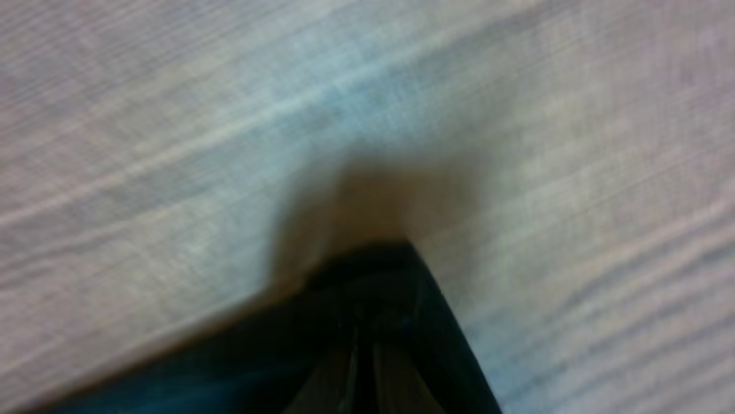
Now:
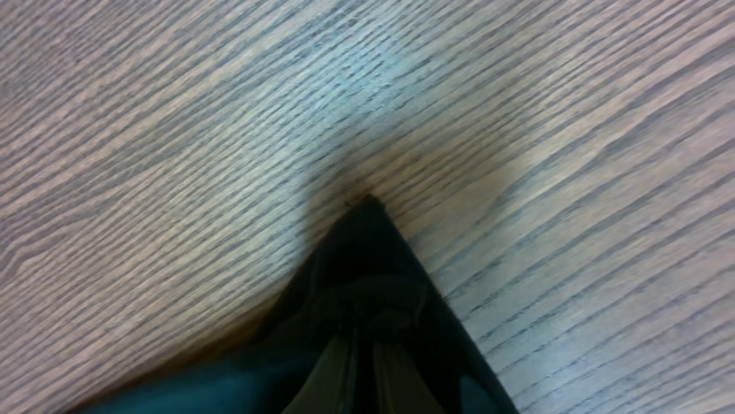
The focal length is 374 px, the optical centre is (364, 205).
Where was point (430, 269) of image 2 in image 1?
[486, 365]
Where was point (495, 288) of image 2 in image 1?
[558, 394]
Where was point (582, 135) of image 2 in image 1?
[674, 234]
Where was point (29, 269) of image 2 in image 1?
out of view
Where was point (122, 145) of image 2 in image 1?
[140, 174]
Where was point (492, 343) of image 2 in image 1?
out of view
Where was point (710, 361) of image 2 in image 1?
out of view
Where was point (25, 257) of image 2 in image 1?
out of view
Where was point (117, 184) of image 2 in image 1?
[125, 219]
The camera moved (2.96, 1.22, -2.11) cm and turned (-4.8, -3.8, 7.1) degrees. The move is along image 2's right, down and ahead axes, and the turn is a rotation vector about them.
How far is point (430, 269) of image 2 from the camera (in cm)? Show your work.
In image 1: (486, 365)
Lens distortion: small
Without the rotation = (486, 365) rotated by (4.8, 3.8, -7.1) degrees = (527, 315)
Disparity in x = 527 - 430 = 97 px
Pixels from centre = 527 - 364 = 163 px
Depth = (focal length × move right - pixels from centre × move ahead) / disparity = (374 × 2.96 - 163 × (-2.11)) / 97 = (1107.04 - (-343.93)) / 97 = 1450.97 / 97 = 15.0 cm
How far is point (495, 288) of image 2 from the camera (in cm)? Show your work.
In image 1: (558, 394)
Lens distortion: small
Without the rotation = (558, 394) rotated by (4.8, 3.8, -7.1) degrees = (603, 336)
Disparity in x = 603 - 495 = 108 px
Pixels from centre = 603 - 364 = 239 px
Depth = (focal length × move right - pixels from centre × move ahead) / disparity = (374 × 2.96 - 239 × (-2.11)) / 108 = (1107.04 - (-504.29)) / 108 = 1611.33 / 108 = 14.9 cm
